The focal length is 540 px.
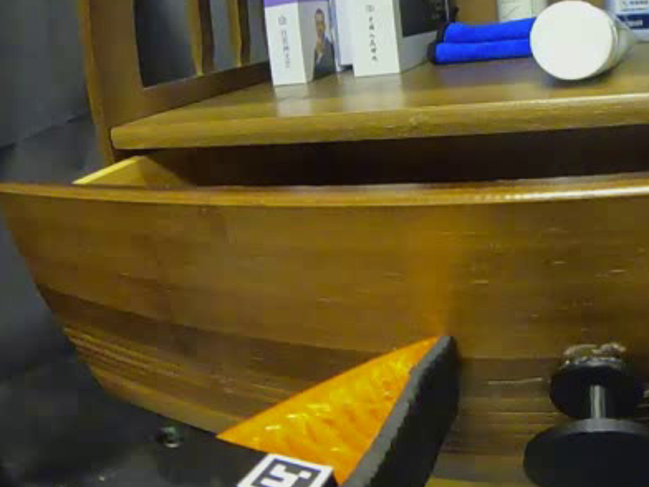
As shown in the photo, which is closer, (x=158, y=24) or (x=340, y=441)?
(x=340, y=441)

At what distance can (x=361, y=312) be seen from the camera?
0.538ft

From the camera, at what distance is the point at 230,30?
39.6cm

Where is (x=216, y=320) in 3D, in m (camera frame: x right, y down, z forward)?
(-0.043, 0.033, 0.199)

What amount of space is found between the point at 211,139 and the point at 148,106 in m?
0.085

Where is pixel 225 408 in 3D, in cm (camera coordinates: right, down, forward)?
(-5.1, 8.2, 22.8)

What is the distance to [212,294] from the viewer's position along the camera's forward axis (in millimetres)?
192

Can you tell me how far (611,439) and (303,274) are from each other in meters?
0.099

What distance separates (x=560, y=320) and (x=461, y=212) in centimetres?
4.4

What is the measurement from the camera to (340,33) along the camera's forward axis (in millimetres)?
389

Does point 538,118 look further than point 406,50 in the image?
No

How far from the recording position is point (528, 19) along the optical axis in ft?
1.082

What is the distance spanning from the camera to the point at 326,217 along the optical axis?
15.2 centimetres

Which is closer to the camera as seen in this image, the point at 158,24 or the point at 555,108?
the point at 555,108

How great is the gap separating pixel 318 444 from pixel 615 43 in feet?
0.690

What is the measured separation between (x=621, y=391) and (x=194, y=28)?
360 mm

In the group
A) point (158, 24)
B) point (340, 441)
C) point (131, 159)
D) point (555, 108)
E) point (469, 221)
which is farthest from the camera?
point (158, 24)

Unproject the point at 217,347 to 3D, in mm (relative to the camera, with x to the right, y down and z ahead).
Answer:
(-45, 46, 207)

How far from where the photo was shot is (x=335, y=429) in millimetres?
117

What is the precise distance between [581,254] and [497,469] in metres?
0.106

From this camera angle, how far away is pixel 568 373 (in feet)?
0.441

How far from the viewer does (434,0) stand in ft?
1.341

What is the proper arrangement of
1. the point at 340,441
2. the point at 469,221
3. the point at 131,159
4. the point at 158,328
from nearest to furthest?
the point at 340,441, the point at 469,221, the point at 158,328, the point at 131,159
